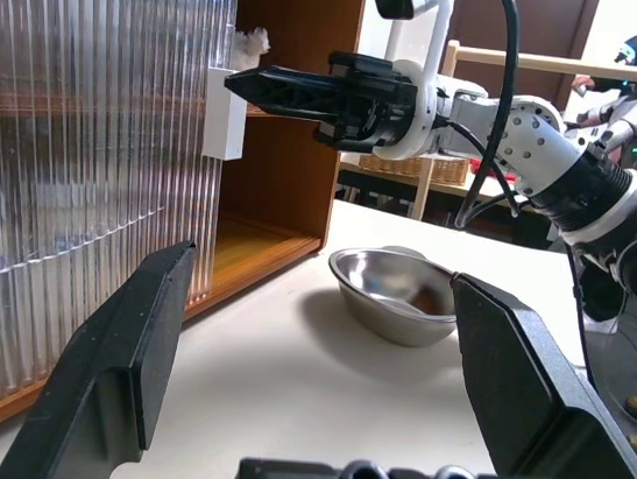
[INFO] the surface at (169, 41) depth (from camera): 25.0 centimeters
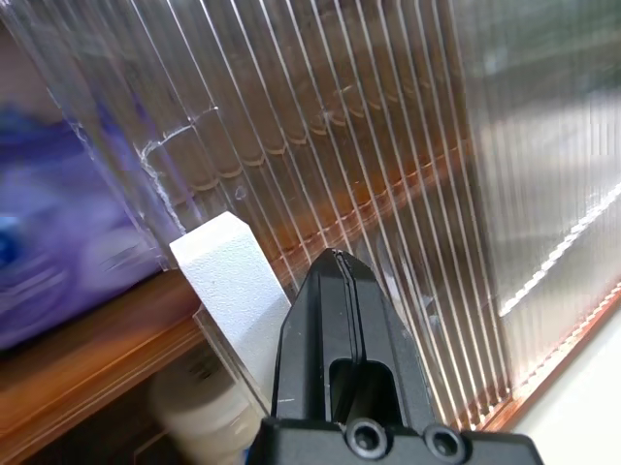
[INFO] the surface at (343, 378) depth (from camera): 6.7 centimeters
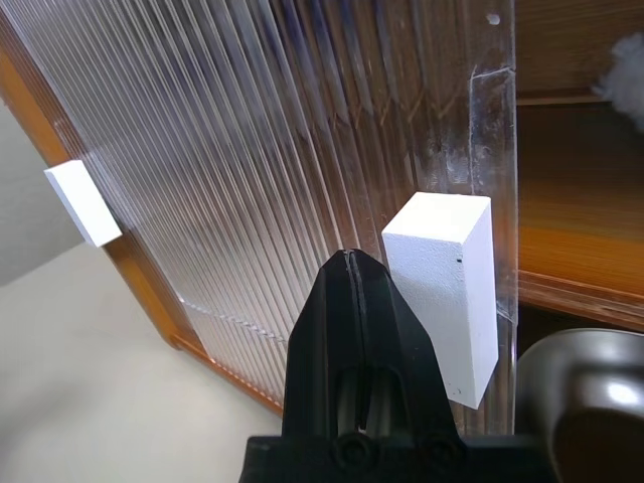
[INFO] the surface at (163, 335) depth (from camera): 37.3 centimeters
